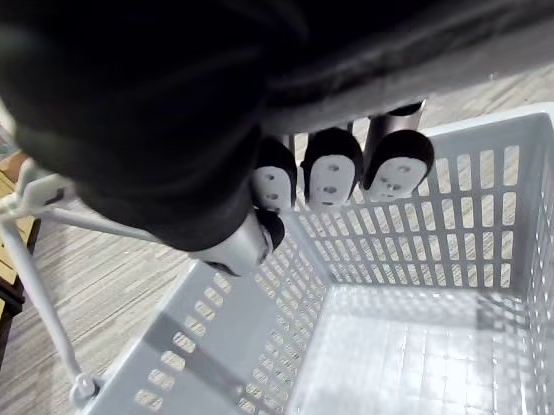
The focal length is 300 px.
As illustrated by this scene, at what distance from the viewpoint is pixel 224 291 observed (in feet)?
0.87

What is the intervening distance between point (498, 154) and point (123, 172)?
0.25m

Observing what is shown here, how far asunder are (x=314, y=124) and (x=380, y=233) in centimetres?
26.3

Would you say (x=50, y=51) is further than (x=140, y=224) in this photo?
No

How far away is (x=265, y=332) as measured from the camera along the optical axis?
0.30 metres

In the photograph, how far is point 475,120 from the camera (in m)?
0.22

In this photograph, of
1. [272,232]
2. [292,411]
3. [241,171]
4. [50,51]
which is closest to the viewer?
[50,51]

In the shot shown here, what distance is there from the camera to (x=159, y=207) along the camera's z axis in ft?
0.22

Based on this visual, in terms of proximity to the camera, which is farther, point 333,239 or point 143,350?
point 333,239

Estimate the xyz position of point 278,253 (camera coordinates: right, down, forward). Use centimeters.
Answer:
(0.2, 5.0, 32.2)

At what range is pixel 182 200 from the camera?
6.6cm

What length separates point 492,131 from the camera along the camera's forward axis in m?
0.21

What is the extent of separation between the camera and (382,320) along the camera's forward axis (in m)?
0.34

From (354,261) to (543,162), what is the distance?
0.658 feet

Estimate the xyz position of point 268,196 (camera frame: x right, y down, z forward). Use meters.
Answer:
(-0.003, -0.003, 0.097)

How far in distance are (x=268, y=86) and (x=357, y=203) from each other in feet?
0.81

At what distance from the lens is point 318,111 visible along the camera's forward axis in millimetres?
64

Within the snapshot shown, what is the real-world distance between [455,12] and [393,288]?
0.35m

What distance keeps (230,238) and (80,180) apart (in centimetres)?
3.9

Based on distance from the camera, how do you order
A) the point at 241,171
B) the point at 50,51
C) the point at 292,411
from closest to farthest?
the point at 50,51, the point at 241,171, the point at 292,411

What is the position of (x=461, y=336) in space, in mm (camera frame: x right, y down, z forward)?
(181, 127, 292)

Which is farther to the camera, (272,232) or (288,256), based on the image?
(288,256)

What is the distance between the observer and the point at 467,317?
0.30 meters
